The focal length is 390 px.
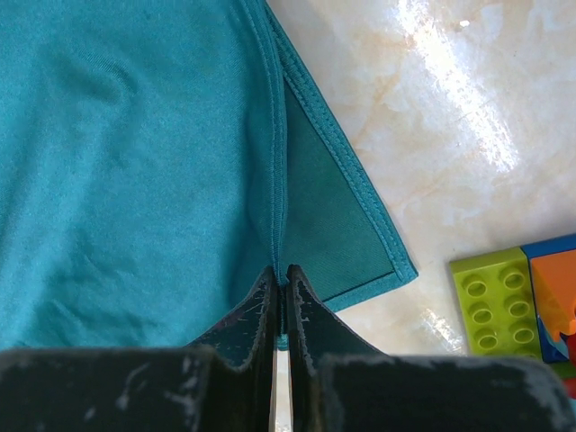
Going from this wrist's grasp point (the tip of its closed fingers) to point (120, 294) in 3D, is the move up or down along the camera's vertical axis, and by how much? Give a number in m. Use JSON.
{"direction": "down", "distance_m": 0.021}

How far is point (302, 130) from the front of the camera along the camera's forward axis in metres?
0.165

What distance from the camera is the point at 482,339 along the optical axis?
18.9 centimetres

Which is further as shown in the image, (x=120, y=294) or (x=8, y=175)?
(x=120, y=294)

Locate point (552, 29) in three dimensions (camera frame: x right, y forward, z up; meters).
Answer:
(0.095, 0.138, 0.067)

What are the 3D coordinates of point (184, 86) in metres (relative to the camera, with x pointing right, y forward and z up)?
(-0.043, 0.163, 0.054)

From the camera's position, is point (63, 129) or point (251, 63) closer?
point (251, 63)

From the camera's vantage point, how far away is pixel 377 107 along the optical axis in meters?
0.159

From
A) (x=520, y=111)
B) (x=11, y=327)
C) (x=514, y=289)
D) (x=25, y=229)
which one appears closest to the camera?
(x=520, y=111)

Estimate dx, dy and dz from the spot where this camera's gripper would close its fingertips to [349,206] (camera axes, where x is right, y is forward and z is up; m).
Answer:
(0.030, 0.029, 0.026)

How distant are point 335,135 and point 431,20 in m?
0.055

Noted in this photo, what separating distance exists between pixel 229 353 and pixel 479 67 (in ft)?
0.457

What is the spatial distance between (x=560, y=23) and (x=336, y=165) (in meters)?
0.096

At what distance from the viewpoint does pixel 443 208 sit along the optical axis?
174 millimetres

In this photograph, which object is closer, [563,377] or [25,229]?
[563,377]

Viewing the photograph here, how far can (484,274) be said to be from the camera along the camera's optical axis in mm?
175

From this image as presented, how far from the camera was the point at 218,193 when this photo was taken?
18.2 cm

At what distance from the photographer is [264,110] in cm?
16.1

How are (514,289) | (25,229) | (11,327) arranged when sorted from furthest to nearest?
(11,327) → (25,229) → (514,289)

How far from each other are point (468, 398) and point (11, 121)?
21.3 centimetres

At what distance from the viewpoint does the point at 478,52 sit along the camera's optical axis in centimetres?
14.4

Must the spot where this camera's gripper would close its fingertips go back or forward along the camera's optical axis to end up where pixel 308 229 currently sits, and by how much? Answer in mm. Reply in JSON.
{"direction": "forward", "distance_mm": 37}

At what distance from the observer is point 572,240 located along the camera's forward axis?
16.6 centimetres

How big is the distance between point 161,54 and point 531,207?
0.170 metres

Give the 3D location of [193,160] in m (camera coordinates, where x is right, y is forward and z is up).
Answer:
(-0.043, 0.177, 0.025)

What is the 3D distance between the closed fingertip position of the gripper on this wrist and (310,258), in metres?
0.047

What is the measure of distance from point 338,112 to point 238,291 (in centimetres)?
10.4
